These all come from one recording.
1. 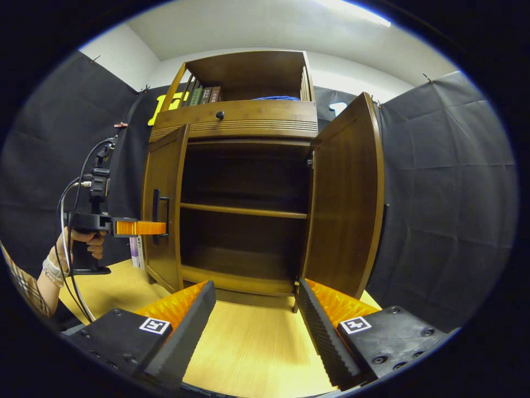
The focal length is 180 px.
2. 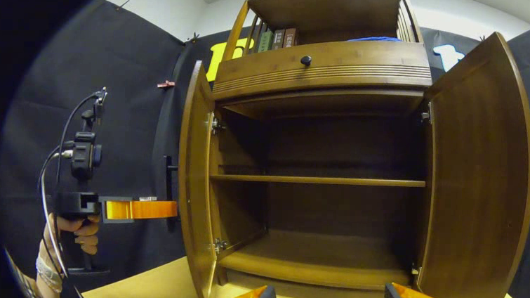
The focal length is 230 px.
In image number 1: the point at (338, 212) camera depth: 289 mm
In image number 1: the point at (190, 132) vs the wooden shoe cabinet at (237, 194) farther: the wooden shoe cabinet at (237, 194)
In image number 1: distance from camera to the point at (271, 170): 793 mm
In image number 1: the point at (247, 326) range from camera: 398 mm
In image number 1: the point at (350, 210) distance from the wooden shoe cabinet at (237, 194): 607 mm
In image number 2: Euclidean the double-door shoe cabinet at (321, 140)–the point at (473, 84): 600 mm
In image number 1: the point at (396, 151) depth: 889 mm
